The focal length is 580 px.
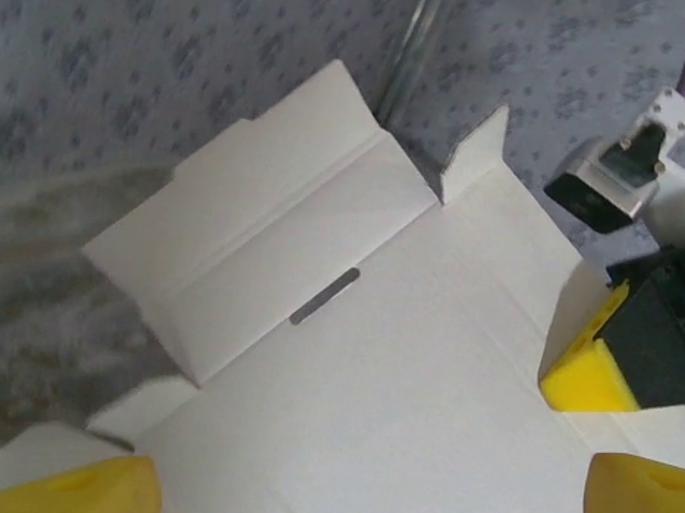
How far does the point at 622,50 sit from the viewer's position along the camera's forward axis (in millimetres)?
679

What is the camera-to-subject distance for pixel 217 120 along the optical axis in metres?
0.698

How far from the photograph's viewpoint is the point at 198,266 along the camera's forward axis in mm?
256

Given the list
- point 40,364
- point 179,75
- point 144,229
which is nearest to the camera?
point 144,229

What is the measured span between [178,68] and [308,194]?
41.0 cm

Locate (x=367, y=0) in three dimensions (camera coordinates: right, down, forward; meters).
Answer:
(0.033, -0.330, 0.749)

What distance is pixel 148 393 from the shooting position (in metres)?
0.244

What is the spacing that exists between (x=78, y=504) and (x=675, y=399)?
243 millimetres

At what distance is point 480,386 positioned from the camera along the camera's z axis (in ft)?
0.857

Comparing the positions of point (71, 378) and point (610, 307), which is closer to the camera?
point (610, 307)

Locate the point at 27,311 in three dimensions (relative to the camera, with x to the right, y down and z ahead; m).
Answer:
(-0.240, 0.042, 0.443)

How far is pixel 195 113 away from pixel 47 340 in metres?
0.331

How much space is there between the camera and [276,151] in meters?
0.257

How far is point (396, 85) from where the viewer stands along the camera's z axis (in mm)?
889

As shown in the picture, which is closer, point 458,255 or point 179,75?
point 458,255

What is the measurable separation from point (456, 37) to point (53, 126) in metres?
0.546

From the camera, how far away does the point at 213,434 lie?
0.820ft
